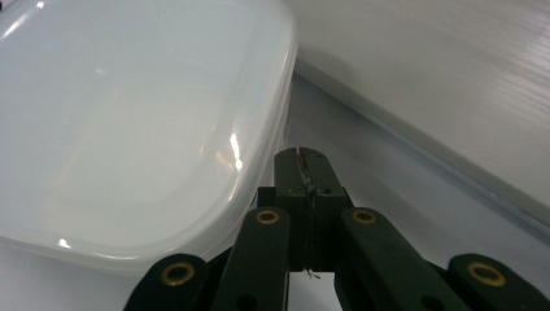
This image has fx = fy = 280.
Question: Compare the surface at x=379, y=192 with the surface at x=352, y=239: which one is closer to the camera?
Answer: surface at x=352, y=239

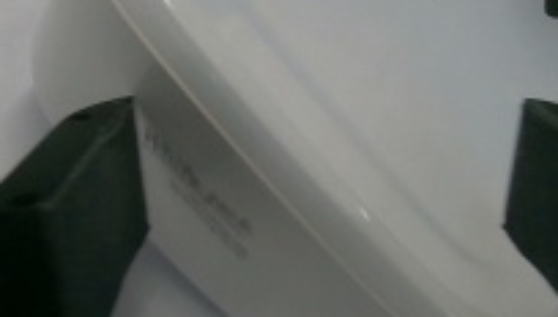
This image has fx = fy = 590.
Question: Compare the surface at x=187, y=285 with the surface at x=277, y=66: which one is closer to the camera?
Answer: surface at x=277, y=66

